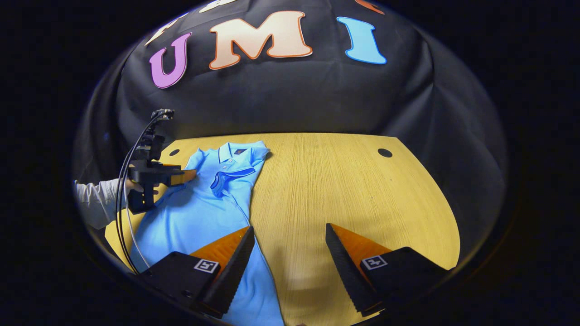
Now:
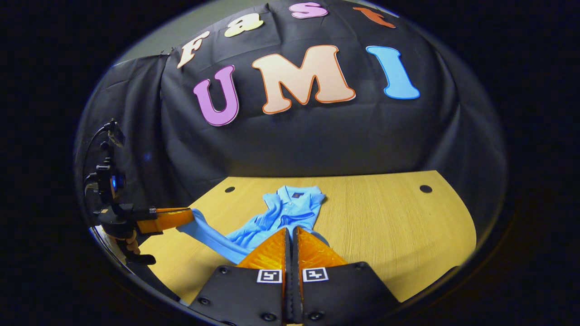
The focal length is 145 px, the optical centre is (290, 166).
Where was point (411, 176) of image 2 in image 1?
[368, 138]
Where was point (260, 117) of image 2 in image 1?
[207, 74]
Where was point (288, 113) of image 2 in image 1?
[236, 68]
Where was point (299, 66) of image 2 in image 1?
[257, 27]
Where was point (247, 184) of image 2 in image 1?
[192, 145]
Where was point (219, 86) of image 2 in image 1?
[173, 51]
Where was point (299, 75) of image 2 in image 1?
[254, 34]
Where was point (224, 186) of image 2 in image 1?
[170, 149]
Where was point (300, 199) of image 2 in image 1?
[242, 155]
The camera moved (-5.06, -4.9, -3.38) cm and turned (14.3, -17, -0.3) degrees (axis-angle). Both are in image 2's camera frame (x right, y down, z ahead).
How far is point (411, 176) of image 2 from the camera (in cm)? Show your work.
In image 1: (368, 138)
Lens distortion: too large to triangulate
Depth ≈ 43.1 cm
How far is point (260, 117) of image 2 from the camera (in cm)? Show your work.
In image 1: (207, 74)
Lens distortion: too large to triangulate
Depth ≈ 55.6 cm
